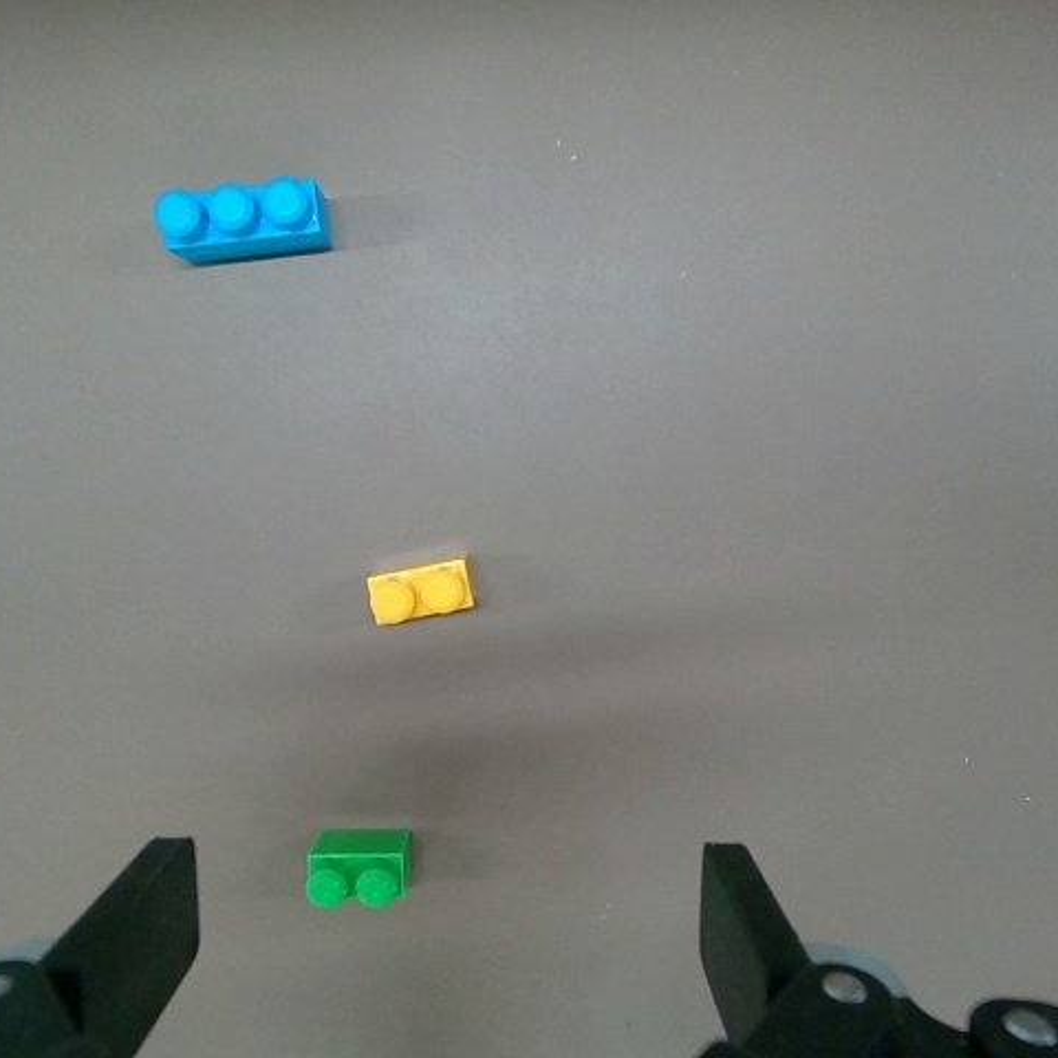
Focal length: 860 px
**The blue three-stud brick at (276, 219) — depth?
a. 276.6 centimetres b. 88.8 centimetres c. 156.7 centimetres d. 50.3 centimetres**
d

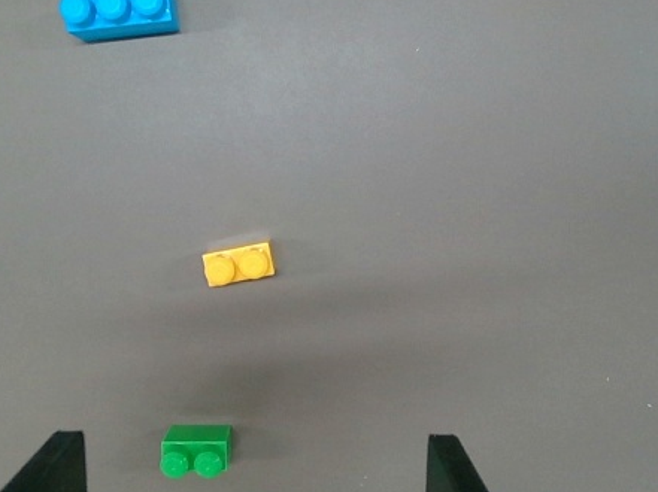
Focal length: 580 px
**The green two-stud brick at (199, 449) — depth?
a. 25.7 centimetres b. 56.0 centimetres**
b

